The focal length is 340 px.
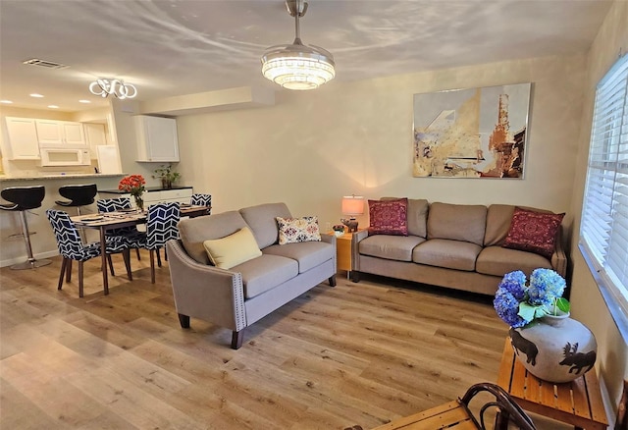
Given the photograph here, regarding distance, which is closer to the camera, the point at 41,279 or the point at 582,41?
the point at 582,41

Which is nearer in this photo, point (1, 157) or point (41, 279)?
point (41, 279)

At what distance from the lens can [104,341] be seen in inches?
107

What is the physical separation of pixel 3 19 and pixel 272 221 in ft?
8.48

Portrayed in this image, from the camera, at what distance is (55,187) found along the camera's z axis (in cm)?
505

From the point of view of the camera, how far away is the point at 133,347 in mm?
2617

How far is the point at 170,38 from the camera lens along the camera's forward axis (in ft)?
9.05

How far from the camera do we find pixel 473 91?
3717mm

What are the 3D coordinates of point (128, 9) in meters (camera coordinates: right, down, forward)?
(-1.21, -1.34, 2.22)

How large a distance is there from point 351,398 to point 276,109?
4.21 metres

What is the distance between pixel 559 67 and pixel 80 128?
8.03m

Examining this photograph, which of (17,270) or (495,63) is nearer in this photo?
(495,63)

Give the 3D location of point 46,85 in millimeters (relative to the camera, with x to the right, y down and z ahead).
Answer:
(-3456, -1668, 4402)

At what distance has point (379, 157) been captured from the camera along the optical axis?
4434 millimetres

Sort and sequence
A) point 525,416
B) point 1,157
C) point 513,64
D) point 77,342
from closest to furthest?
point 525,416 < point 77,342 < point 513,64 < point 1,157

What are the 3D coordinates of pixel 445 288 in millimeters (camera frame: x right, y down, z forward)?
(1398, 775, 3609)

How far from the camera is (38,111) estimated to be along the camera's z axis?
6.50m

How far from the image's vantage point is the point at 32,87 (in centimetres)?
450

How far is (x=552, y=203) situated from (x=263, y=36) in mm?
3258

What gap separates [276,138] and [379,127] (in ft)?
5.48

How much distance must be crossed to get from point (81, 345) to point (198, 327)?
0.87m

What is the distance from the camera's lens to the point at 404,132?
13.8 feet

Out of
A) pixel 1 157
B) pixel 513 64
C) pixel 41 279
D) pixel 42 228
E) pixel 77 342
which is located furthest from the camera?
pixel 1 157
